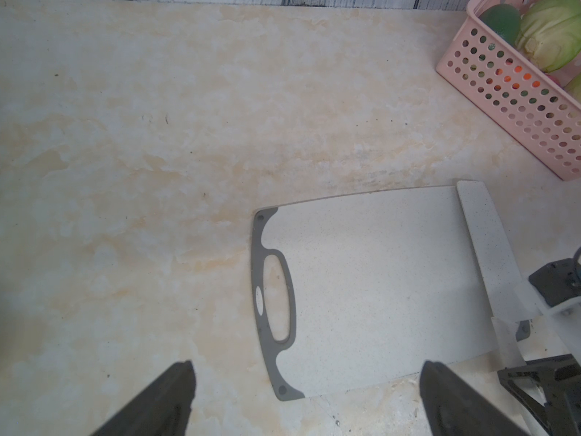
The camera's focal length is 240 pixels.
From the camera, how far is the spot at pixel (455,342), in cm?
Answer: 27.8
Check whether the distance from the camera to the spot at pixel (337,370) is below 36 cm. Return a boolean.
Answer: true
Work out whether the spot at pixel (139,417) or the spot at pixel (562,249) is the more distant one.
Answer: spot at pixel (562,249)
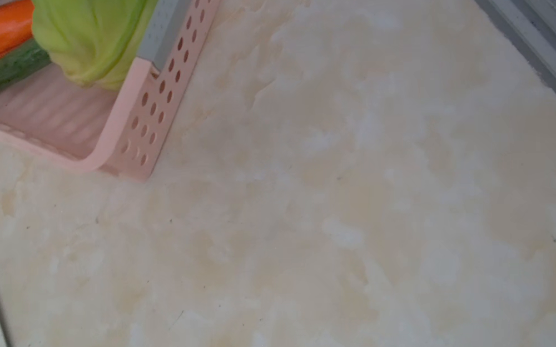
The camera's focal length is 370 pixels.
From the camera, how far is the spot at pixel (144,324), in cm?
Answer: 24.1
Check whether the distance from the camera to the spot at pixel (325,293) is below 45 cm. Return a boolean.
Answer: true
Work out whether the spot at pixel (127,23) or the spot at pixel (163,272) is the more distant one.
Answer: spot at pixel (163,272)
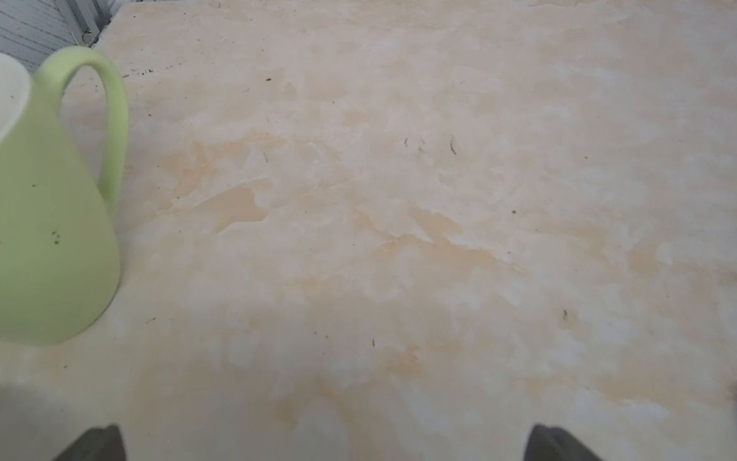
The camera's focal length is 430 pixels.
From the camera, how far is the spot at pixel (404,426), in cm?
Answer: 17.2
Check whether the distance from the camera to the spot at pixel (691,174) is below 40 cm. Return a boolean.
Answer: true
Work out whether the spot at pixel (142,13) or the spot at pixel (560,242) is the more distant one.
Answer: spot at pixel (142,13)
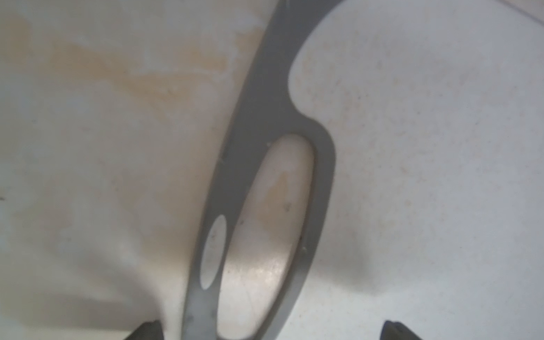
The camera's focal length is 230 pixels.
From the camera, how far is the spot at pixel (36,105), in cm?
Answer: 6.2
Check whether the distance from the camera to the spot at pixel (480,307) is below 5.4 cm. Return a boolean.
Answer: false
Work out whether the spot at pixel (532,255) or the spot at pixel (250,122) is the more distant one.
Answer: spot at pixel (532,255)
